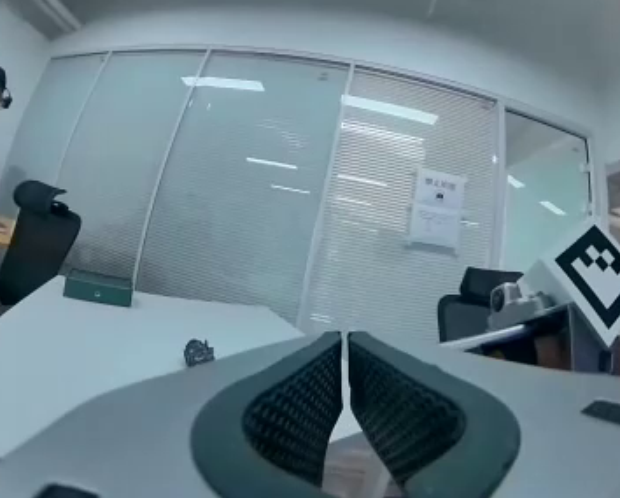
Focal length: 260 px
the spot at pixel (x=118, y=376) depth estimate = 49 cm.
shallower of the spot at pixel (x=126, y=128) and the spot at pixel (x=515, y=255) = The spot at pixel (x=515, y=255).
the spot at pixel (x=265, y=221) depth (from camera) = 152 cm.
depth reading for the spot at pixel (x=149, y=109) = 162 cm.
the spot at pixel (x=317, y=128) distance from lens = 150 cm.
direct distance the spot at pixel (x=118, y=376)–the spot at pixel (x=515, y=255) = 193 cm.
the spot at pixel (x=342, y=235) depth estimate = 148 cm.
